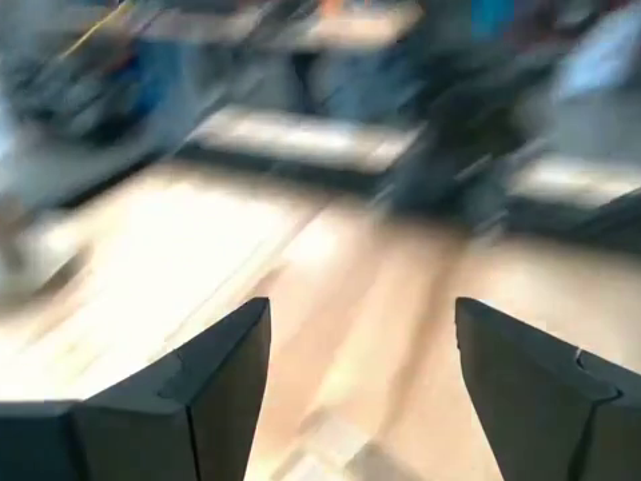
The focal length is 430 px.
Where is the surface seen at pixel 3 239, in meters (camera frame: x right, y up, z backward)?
(-0.249, 0.000, -0.339)

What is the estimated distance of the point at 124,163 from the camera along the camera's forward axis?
529mm

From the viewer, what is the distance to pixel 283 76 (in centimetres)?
196.8

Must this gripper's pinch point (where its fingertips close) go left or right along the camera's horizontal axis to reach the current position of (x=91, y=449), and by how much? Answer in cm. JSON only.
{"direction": "left", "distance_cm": 3.1}

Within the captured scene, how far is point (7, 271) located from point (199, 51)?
8.674 feet

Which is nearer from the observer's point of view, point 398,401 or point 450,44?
point 398,401

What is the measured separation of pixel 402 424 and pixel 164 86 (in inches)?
104.24

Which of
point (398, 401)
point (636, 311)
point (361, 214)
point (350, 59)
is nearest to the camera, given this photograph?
point (398, 401)

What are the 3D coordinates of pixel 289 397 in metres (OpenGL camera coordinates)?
(-0.020, -0.099, -0.273)

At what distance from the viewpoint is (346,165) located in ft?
1.683

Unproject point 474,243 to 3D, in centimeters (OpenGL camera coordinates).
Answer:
(14.3, -0.3, -39.9)

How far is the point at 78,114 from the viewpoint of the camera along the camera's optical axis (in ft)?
8.359

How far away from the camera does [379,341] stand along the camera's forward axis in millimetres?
307

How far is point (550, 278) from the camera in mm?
356

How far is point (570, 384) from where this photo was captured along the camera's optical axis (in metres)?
0.064

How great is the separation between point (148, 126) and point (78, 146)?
466 millimetres

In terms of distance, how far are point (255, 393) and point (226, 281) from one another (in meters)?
0.286

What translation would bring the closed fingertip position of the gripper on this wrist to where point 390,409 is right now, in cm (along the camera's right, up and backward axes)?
(3.2, -8.3, -15.4)

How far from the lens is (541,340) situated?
0.263 ft

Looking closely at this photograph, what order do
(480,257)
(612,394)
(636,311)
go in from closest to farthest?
(612,394) < (636,311) < (480,257)

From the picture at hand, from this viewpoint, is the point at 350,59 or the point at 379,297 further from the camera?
the point at 350,59

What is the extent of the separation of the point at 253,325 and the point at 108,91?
303.3 centimetres

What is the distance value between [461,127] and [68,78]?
8.847ft

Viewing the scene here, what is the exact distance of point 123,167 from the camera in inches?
20.64

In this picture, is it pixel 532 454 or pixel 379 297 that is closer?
pixel 532 454

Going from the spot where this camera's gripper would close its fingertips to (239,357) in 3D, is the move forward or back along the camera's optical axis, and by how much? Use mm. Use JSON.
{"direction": "back", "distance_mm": 33}

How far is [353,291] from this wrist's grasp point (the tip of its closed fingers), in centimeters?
24.3
